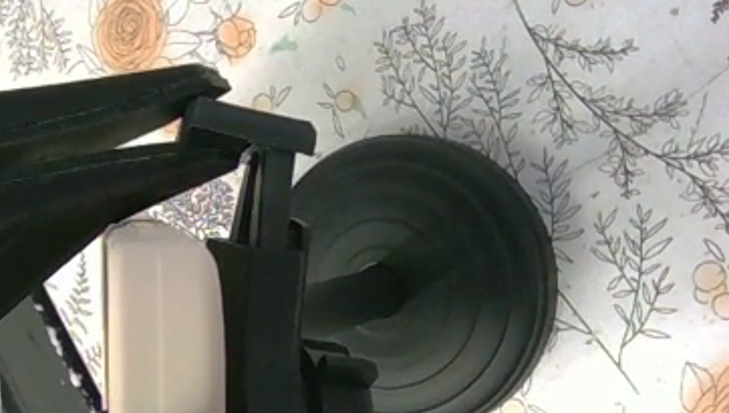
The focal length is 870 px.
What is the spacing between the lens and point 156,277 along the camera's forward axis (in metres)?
0.09

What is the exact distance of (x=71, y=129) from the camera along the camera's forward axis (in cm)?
13.7

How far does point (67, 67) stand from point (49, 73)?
12 millimetres

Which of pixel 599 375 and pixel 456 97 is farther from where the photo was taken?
pixel 456 97

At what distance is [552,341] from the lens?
318mm

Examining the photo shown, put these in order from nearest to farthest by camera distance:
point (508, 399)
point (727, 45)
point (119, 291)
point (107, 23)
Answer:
point (119, 291)
point (727, 45)
point (508, 399)
point (107, 23)

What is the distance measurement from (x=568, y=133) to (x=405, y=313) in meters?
0.08

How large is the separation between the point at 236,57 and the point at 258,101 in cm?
2.2

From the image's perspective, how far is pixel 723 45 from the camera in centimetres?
30.0

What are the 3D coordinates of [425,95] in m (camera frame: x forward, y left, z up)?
(0.337, -0.020, 0.039)

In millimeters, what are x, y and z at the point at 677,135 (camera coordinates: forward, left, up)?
(304, -96, 20)

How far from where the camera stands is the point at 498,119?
327 mm

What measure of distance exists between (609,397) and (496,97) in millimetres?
110

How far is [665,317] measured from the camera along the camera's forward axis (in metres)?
0.30

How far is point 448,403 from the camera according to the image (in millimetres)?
317

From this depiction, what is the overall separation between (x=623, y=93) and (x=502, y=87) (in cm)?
3.9

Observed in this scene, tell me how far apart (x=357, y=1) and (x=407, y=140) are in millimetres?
60

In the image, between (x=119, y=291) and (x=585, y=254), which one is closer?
(x=119, y=291)

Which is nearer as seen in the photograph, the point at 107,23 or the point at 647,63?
the point at 647,63

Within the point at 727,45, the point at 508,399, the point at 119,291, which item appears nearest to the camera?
the point at 119,291

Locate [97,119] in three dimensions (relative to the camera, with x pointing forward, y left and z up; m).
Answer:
(0.140, 0.043, 0.014)

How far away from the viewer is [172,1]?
382 mm

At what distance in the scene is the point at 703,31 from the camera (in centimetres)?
30.2
